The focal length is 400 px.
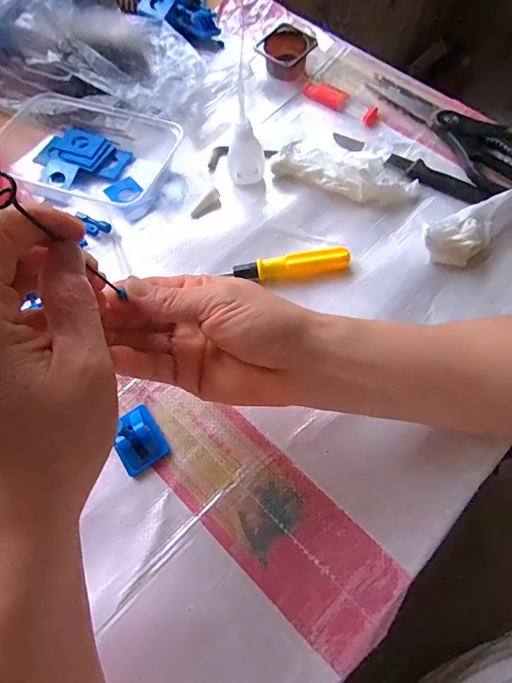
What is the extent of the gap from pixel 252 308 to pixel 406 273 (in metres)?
0.187

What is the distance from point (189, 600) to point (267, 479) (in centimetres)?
9.1

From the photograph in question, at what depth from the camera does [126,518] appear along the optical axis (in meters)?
0.286

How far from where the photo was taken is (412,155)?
401 millimetres

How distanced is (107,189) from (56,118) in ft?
0.367

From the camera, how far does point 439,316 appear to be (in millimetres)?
339

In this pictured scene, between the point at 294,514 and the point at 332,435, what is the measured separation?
2.48 inches

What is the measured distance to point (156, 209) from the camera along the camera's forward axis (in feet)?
1.299

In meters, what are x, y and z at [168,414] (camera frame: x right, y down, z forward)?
(-0.068, 0.056, 0.312)

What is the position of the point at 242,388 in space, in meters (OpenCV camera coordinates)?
(-0.008, 0.029, 0.245)

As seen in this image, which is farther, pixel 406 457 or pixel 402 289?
pixel 402 289

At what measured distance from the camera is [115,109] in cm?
40.2

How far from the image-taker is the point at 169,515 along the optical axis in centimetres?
28.6

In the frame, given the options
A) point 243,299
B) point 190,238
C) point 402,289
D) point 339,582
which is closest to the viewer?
point 243,299

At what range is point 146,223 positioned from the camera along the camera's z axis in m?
0.389

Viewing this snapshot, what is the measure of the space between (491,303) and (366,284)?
10.9 cm

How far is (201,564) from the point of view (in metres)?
0.272

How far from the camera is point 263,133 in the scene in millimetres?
441

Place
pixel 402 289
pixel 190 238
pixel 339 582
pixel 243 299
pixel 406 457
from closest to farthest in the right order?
1. pixel 243 299
2. pixel 339 582
3. pixel 406 457
4. pixel 402 289
5. pixel 190 238

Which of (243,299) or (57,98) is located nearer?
(243,299)

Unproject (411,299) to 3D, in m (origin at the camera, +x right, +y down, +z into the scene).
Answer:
(0.132, -0.035, 0.341)

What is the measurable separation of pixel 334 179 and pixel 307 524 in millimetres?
296

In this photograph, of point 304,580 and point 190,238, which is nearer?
point 304,580
